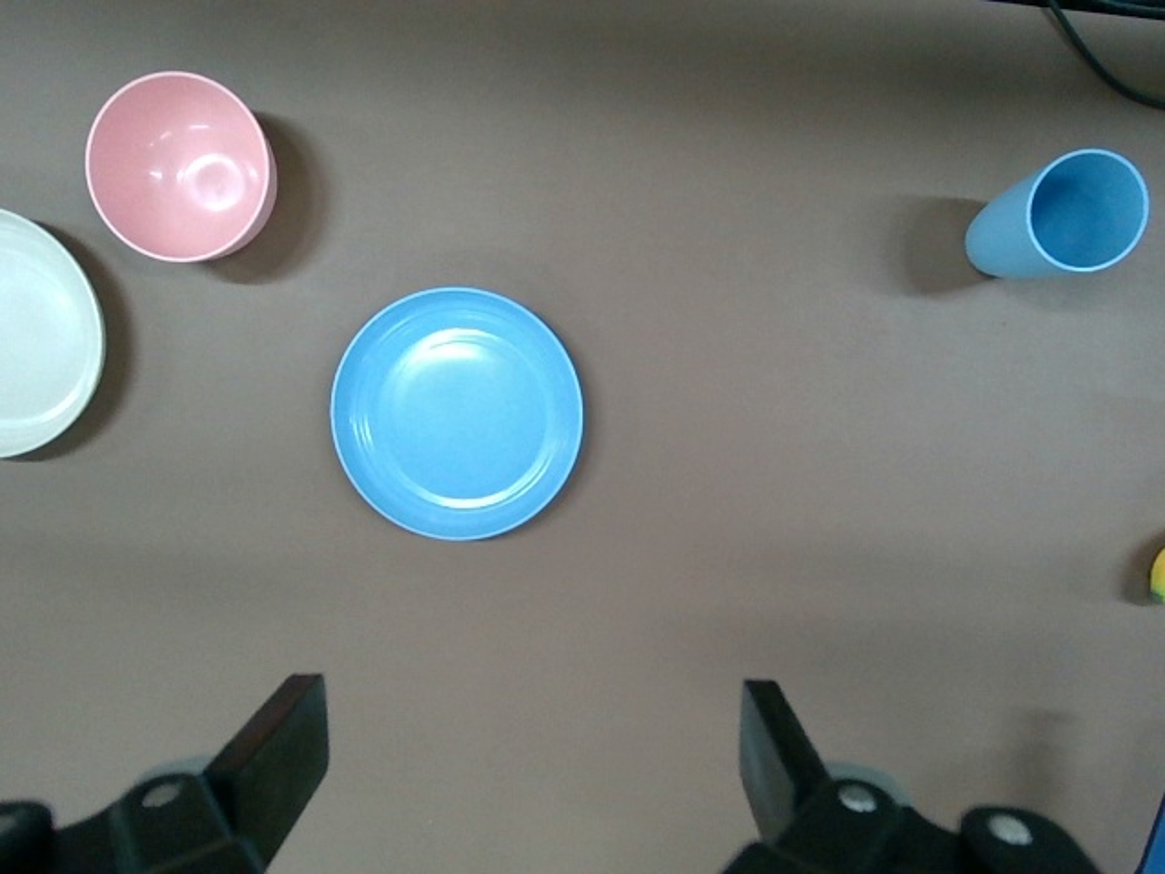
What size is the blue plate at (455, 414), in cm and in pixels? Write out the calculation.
True size ≈ 20.1 cm
Edges: (330, 415), (585, 415)
Size in the image = 585 − 330 = 255 px
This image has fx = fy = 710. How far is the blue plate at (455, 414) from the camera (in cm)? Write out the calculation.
Depth = focal length × true size ÷ size in the image = 710 × 20.1 ÷ 255 = 56.0 cm
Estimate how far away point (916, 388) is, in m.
0.566
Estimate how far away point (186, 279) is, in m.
0.570
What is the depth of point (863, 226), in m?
0.556
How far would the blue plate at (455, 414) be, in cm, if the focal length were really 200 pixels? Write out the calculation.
Depth = focal length × true size ÷ size in the image = 200 × 20.1 ÷ 255 = 15.8 cm
